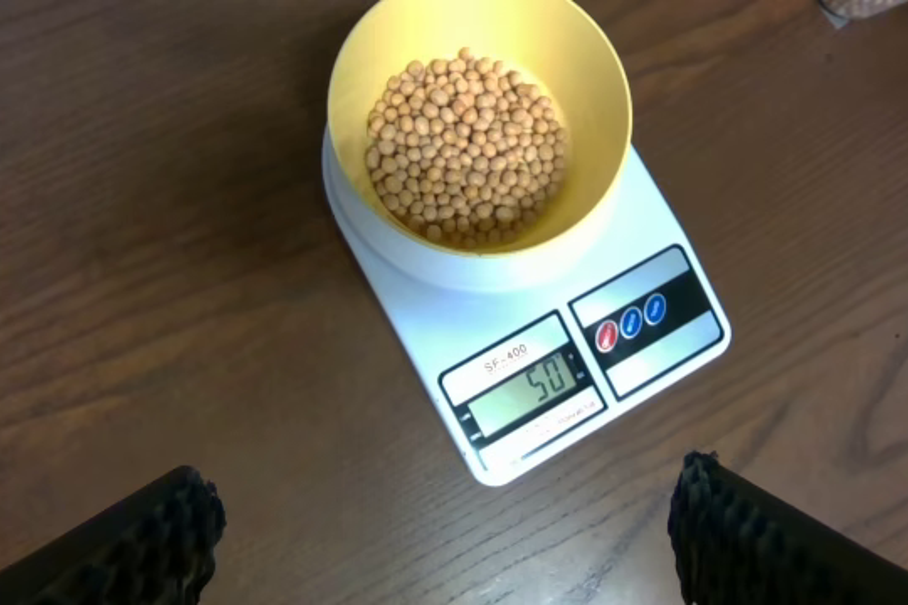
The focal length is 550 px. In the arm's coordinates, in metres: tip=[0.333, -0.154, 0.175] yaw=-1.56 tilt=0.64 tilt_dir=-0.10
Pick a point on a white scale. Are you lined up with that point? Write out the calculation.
White scale: pixel (540, 355)
Going straight down, the gripper lands at: (412, 437)
Gap right in the image ≈ 0.060 m
Gap up in the image ≈ 0.040 m
Image right, in the arm's axes = (cos(yaw), sin(yaw)) = (cos(-1.56), sin(-1.56)) = (0.011, -1.000)
Image up, in the arm's axes = (-sin(yaw), cos(yaw)) = (1.000, 0.011)
Move = gap right × image right + gap up × image up = 0.060 × (0.011, -1.000) + 0.040 × (1.000, 0.011) = (0.041, -0.060) m
Target = tip + move = (0.333, -0.154) + (0.041, -0.060) = (0.374, -0.214) m
Length of the move = √(0.041² + (-0.060)²) = 0.073 m
Lined up (within 0.02 m)? 0.073 ≥ 0.02, so no
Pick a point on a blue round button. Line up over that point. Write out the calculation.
Blue round button: pixel (656, 303)
Going straight down, the gripper lands at: (412, 437)
Gap right in the image ≈ 0.120 m
Gap up in the image ≈ 0.068 m
Image right, in the arm's axes = (cos(yaw), sin(yaw)) = (cos(-1.56), sin(-1.56)) = (0.011, -1.000)
Image up, in the arm's axes = (-sin(yaw), cos(yaw)) = (1.000, 0.011)
Move = gap right × image right + gap up × image up = 0.120 × (0.011, -1.000) + 0.068 × (1.000, 0.011) = (0.069, -0.119) m
Target = tip + move = (0.333, -0.154) + (0.069, -0.119) = (0.402, -0.273) m
Length of the move = √(0.069² + (-0.119)²) = 0.138 m
Lined up to begin with (within 0.02 m)? 0.138 ≥ 0.02, so no
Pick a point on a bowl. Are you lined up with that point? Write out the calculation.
Bowl: pixel (540, 34)
Going straight down, the gripper lands at: (412, 437)
Gap right in the image ≈ 0.049 m
Gap up in the image ≈ 0.174 m
Image right, in the arm's axes = (cos(yaw), sin(yaw)) = (cos(-1.56), sin(-1.56)) = (0.011, -1.000)
Image up, in the arm's axes = (-sin(yaw), cos(yaw)) = (1.000, 0.011)
Move = gap right × image right + gap up × image up = 0.049 × (0.011, -1.000) + 0.174 × (1.000, 0.011) = (0.175, -0.047) m
Target = tip + move = (0.333, -0.154) + (0.175, -0.047) = (0.508, -0.201) m
Length of the move = √(0.175² + (-0.047)²) = 0.181 m
Lined up (within 0.02 m)? 0.181 ≥ 0.02, so no
